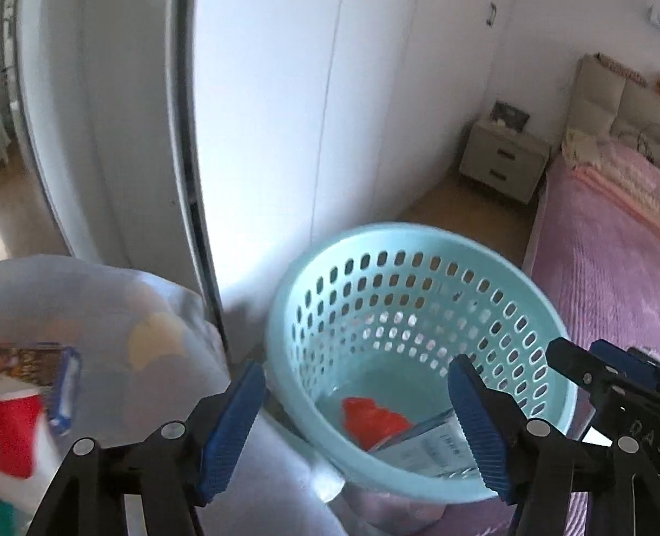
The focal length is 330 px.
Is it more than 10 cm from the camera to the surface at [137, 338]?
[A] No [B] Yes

B

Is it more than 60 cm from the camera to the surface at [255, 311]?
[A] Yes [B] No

A

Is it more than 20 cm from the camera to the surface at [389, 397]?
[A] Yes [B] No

A

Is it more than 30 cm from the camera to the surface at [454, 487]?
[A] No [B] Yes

A

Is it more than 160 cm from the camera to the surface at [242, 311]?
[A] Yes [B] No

B

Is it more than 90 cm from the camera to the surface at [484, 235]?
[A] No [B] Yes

B

